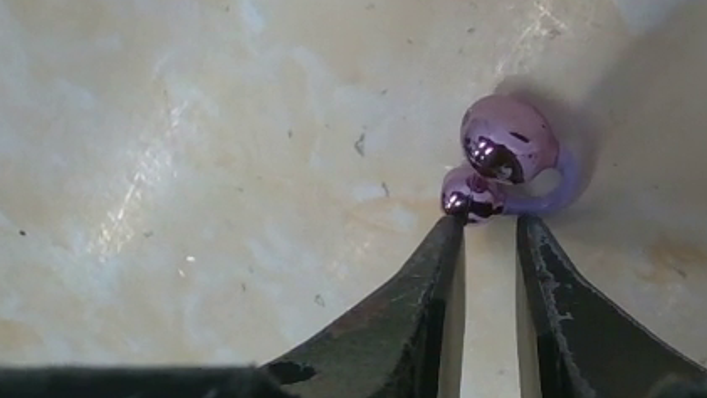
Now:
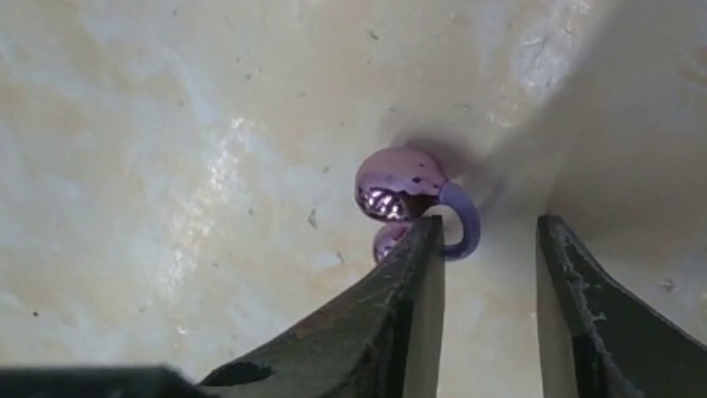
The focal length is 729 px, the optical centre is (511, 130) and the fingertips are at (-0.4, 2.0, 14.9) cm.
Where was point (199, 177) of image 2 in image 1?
[235, 91]
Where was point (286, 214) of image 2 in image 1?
[330, 138]
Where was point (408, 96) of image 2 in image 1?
[491, 17]
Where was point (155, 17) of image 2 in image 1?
out of view
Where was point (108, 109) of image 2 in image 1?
[140, 10]
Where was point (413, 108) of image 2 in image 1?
[495, 30]
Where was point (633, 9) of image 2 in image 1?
out of view
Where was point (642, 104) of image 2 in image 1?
out of view
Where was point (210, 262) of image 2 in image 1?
[235, 186]
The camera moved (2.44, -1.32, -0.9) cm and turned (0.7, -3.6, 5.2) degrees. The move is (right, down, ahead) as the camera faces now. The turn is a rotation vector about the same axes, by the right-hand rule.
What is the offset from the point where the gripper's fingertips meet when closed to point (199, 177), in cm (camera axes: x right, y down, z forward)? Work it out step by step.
Same point in image 1: (235, 91)
Lens distortion: small
With the camera's turn undone = (235, 91) rotated by (-0.7, 3.6, -5.2) degrees = (284, 123)
Parallax in x = 284 - 199 = 85 px
Pixels from centre = 284 - 511 = -227 px
Depth = (focal length * move right - pixels from centre * move ahead) / parallax = (729 * 2.44 - (-227) * (-0.9)) / 85 = (1778.76 - 204.3) / 85 = 1574.46 / 85 = 18.5 cm
Right of the camera = (x - centre x) * depth / focal length = (199 - 511) * 18.5 / 729 = -7.9 cm
Down from the camera = (y - centre y) * depth / focal length = (177 - 130) * 18.5 / 729 = 1.2 cm
From the fingertips = (right, down, depth) - fingertips = (-7.9, 1.2, 18.5) - (-0.4, 2.0, 14.9) = (-7.5, -0.8, 3.6) cm
Would the fingertips close on that exact spot? no
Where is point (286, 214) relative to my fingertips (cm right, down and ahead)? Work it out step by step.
Same point in image 1: (330, 138)
Lens distortion: small
With the camera's turn undone = (330, 138) rotated by (-0.7, 3.6, -5.2) degrees = (380, 161)
Parallax in x = 380 - 286 = 94 px
Pixels from centre = 380 - 511 = -131 px
Depth = (focal length * move right - pixels from centre * move ahead) / parallax = (729 * 2.44 - (-131) * (-0.9)) / 94 = (1778.76 - 117.9) / 94 = 1660.86 / 94 = 17.7 cm
Right of the camera = (x - centre x) * depth / focal length = (286 - 511) * 17.7 / 729 = -5.5 cm
Down from the camera = (y - centre y) * depth / focal length = (214 - 130) * 17.7 / 729 = 2.0 cm
From the fingertips = (right, down, depth) - fingertips = (-5.5, 2.0, 17.7) - (-0.4, 2.0, 14.9) = (-5.1, 0.0, 2.8) cm
Would the fingertips close on that exact spot? no
